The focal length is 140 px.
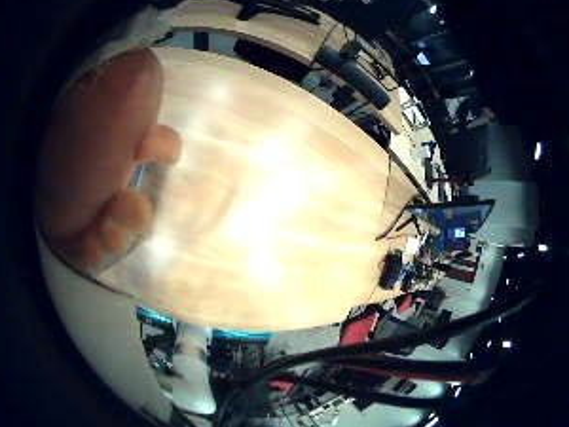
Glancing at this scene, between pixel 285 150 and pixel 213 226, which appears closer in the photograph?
pixel 213 226

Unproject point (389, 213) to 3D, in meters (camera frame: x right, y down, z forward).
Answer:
(0.512, 0.013, 0.587)

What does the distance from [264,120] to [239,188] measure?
0.608 ft

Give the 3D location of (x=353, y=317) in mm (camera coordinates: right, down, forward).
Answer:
(612, 981, 1050)

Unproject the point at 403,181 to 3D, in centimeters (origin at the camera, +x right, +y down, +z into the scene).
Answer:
(65.9, -16.2, 61.6)

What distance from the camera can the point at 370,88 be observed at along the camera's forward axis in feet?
0.955

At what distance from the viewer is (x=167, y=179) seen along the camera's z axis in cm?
25.4

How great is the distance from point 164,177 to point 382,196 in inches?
27.74

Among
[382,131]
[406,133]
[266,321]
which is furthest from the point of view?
[382,131]

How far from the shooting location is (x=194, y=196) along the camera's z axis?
281 mm

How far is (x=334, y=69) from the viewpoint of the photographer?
0.265 m

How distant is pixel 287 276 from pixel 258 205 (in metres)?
0.207

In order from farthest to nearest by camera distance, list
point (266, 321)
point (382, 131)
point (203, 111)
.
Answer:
point (382, 131)
point (266, 321)
point (203, 111)

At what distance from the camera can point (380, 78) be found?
1.163 feet

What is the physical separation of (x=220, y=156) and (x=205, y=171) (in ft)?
0.158

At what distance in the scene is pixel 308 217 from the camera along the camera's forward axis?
1.250 ft

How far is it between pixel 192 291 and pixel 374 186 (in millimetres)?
665

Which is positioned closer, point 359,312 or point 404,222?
point 404,222

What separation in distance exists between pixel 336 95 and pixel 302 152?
2.458ft

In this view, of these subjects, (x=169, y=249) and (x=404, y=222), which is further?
(x=404, y=222)

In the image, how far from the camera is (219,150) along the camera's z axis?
0.287m

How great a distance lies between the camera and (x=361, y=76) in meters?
0.268

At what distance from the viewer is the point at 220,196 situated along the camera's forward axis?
30.2 cm
